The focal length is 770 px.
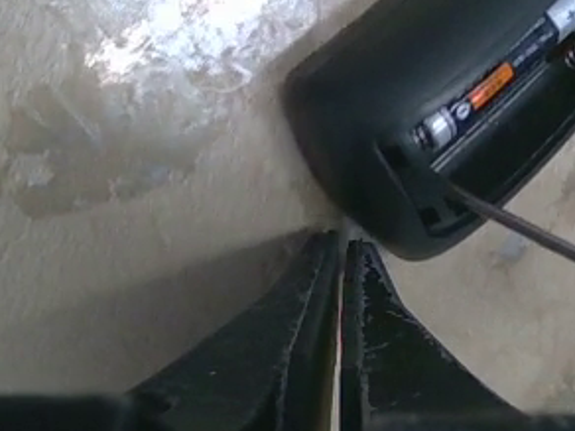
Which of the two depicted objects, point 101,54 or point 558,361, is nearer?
point 101,54

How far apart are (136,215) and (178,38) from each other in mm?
31

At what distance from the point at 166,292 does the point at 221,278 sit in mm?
10

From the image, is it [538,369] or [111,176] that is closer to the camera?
[111,176]

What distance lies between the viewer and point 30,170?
0.123m

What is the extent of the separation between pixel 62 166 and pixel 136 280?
25 millimetres

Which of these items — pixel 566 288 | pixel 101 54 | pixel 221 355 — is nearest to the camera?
pixel 221 355

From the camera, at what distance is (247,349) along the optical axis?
9.3 centimetres

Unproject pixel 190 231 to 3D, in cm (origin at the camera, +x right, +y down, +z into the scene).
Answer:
(-1.7, 0.2, 13.9)

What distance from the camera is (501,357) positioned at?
0.190 meters

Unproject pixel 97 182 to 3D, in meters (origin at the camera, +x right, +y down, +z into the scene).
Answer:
(-0.030, -0.006, 0.129)

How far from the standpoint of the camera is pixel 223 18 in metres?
0.128

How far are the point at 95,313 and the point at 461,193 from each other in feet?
0.221

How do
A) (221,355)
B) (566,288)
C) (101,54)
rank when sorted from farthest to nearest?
1. (566,288)
2. (101,54)
3. (221,355)

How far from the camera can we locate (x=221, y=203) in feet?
0.460

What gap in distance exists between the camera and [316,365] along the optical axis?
9.7 centimetres

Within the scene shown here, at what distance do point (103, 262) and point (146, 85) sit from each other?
3.1cm

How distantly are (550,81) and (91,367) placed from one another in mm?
98

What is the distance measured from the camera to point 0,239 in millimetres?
125

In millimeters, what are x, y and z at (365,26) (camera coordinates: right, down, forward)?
(14, -34, 134)

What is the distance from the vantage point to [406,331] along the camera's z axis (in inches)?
3.85

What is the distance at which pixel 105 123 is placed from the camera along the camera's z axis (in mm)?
126
